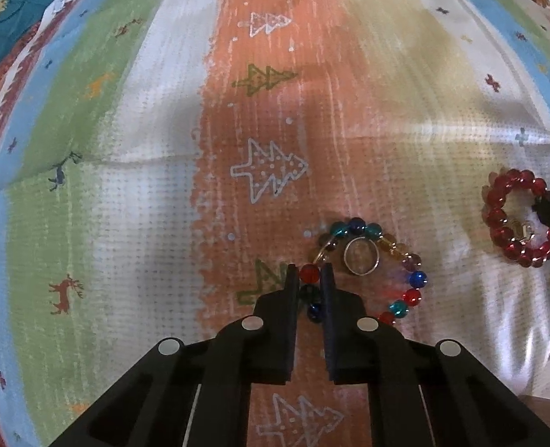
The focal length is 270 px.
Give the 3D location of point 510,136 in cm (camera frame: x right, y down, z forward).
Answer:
(17.4, -6.3, 13.4)

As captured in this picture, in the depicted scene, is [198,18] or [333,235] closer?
[333,235]

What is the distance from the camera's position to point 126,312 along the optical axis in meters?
0.12

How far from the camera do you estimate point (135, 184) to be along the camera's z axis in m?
0.14

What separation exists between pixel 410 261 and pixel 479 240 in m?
0.05

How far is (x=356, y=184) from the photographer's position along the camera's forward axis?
13.8 centimetres

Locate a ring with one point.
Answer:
(361, 256)

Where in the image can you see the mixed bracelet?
(411, 278)

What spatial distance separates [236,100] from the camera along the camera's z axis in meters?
0.15

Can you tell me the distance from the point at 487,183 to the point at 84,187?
25.8 cm

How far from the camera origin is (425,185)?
135 mm

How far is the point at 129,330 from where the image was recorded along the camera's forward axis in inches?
4.77

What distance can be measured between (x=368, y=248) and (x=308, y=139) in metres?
0.07

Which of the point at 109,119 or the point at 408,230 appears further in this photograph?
the point at 109,119

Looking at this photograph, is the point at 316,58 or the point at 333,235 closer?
the point at 333,235

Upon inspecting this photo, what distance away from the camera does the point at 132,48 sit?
17.3cm

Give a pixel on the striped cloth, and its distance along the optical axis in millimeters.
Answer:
(129, 182), 141 millimeters

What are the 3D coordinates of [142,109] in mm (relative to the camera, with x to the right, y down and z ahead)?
(-92, -75, 154)

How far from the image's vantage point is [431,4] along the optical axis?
18.0cm

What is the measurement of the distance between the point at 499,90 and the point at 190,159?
24.6 centimetres
